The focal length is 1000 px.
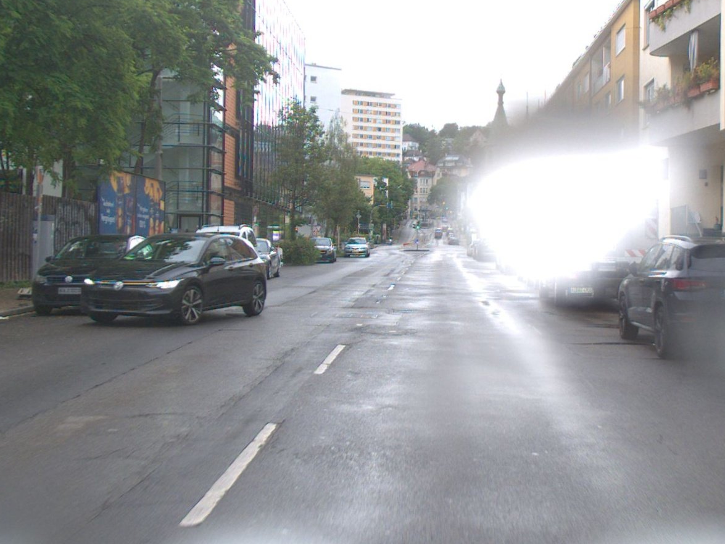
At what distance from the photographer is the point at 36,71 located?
21.1m

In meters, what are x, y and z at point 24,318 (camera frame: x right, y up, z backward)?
(-5.81, -0.75, -17.95)

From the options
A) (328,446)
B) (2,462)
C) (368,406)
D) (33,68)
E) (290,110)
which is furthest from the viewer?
(290,110)

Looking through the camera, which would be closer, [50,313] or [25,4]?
[50,313]

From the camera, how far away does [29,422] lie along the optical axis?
27.8 ft

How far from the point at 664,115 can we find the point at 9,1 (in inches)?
782

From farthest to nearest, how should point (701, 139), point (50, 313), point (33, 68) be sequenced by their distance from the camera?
point (701, 139), point (33, 68), point (50, 313)

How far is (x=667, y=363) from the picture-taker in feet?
40.0

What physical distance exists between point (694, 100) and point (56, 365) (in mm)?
22354

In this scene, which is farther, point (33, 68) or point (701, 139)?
point (701, 139)

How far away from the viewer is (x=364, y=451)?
7284 millimetres

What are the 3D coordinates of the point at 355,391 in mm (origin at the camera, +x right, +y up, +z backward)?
(-63, -1150, -10227)

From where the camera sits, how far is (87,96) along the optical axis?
2547 cm

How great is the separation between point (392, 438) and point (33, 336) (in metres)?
9.03

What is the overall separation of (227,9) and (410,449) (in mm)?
27530

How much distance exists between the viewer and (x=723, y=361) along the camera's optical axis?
12714 mm

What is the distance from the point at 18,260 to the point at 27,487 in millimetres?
20212

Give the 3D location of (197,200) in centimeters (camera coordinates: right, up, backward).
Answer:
(-853, 354, -5283)

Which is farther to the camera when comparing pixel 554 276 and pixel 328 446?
pixel 554 276

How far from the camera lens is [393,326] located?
55.4 ft

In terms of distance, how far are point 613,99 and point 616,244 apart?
41568 millimetres

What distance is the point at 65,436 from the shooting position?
785 centimetres

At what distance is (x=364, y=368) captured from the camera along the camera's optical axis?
11686 mm
